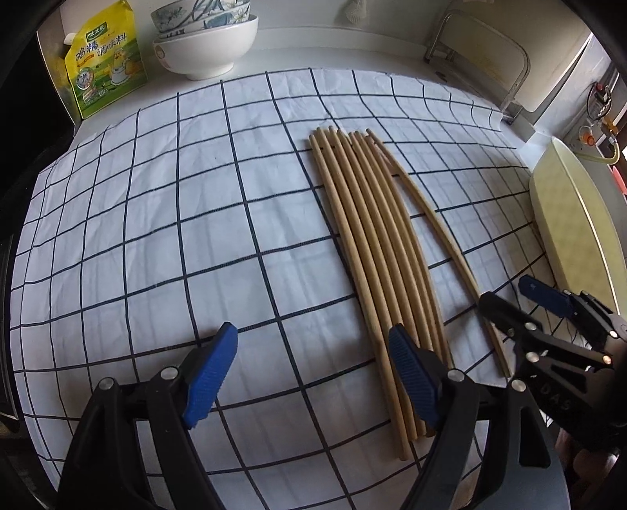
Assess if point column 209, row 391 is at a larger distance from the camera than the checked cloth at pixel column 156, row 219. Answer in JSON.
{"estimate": false}
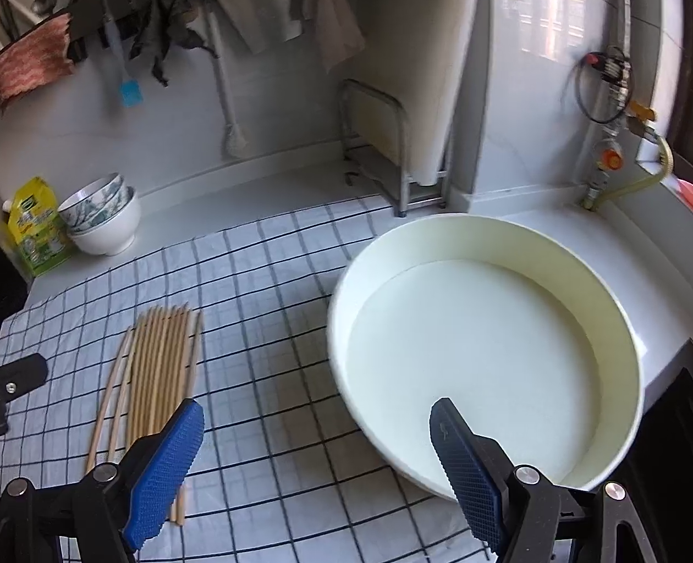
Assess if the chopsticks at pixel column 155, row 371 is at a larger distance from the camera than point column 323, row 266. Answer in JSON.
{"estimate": false}
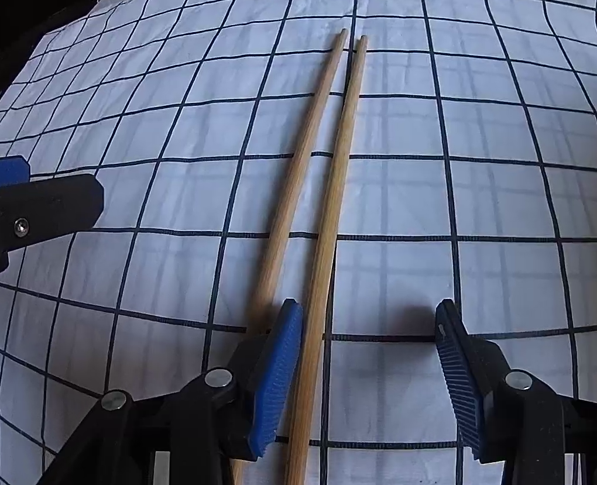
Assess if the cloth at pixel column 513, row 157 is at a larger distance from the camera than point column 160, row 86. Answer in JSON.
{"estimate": false}
